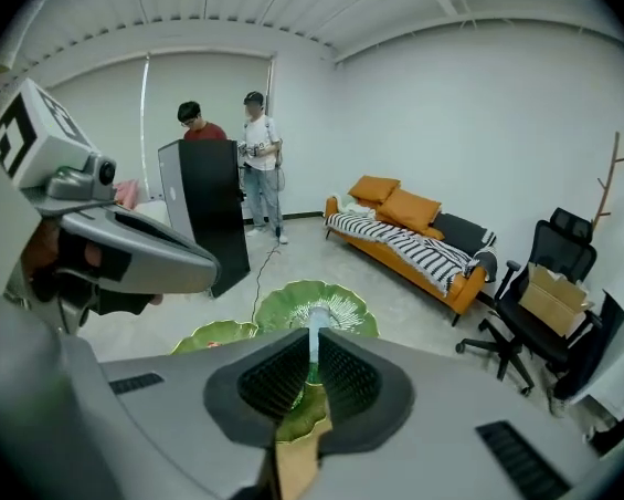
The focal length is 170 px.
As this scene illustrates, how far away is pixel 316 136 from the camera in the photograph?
2.392 meters

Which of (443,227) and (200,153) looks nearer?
(200,153)

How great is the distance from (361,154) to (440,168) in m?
1.088

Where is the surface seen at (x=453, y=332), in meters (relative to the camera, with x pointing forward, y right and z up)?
(0.926, 1.016, -0.599)

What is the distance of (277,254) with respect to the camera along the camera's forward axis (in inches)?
71.43

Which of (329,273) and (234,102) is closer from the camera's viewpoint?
(329,273)

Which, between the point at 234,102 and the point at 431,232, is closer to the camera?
the point at 431,232

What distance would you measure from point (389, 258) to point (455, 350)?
33.43 inches

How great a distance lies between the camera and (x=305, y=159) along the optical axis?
2.516m

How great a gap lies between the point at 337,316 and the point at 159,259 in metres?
0.227

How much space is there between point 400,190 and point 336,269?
3.602 feet

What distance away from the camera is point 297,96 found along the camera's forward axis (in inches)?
78.08

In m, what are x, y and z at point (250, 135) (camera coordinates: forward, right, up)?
(1.573, -0.682, 1.252)

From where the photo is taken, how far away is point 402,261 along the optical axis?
1.230m

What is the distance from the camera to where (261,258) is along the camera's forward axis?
1.731 meters

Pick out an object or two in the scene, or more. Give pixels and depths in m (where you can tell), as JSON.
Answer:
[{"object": "dish", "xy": [344, 304], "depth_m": 0.258}, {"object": "bottle", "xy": [317, 318]}]

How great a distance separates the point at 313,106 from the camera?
2.139 m

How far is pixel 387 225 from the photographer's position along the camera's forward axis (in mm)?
1612
